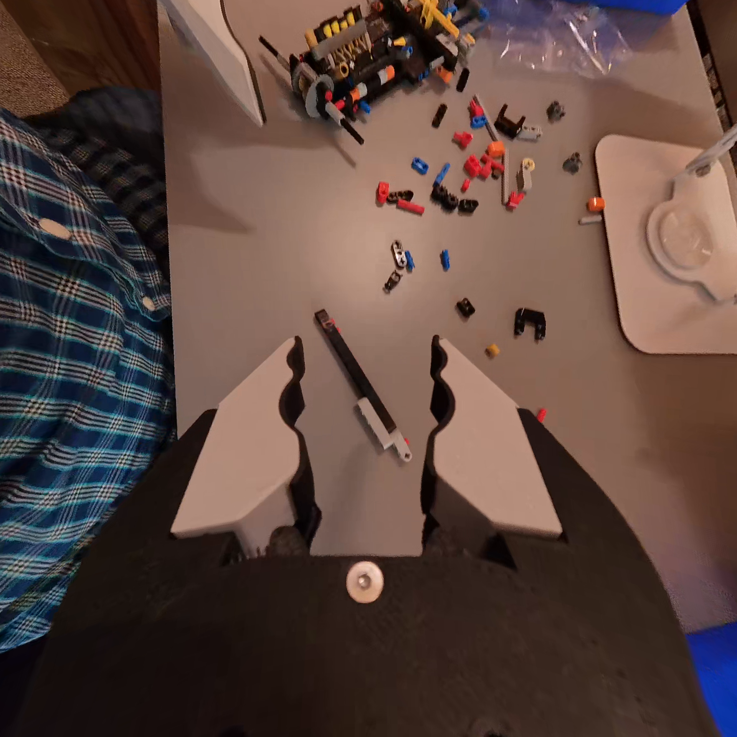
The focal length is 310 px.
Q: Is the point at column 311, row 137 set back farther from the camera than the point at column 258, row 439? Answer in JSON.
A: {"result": true}
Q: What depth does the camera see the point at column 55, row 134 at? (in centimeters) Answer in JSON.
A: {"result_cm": 27.1}
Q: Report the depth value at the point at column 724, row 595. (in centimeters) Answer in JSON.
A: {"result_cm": 26.5}
